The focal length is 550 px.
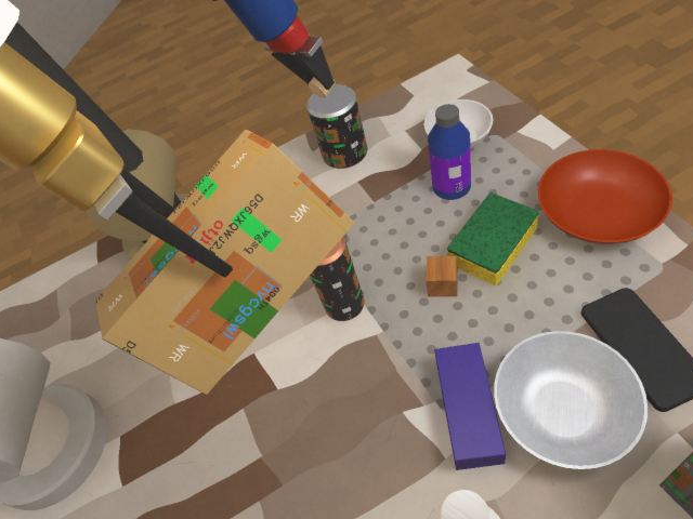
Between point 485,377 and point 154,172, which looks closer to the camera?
point 485,377

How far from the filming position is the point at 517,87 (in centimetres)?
229.6

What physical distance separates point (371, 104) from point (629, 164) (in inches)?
16.68

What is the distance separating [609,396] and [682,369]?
85 mm

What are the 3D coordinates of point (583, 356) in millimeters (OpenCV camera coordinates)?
(258, 106, 601)

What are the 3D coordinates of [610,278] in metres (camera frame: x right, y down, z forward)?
(0.322, 0.023, 0.673)

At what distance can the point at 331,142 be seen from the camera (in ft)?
2.710

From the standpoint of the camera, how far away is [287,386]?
0.673m

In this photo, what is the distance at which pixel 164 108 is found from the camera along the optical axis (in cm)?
269.7

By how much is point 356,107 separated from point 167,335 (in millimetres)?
534

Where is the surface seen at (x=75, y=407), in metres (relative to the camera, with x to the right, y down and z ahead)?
(-0.329, 0.179, 0.674)

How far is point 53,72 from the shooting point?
0.606m

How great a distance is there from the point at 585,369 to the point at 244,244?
423mm

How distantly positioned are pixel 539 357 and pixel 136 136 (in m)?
0.582

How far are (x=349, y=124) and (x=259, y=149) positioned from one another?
0.467 m

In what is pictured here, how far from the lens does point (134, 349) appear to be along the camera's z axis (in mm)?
361

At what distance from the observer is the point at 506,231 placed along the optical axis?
700 mm

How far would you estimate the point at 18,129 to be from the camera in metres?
0.275

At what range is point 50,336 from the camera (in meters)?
0.791
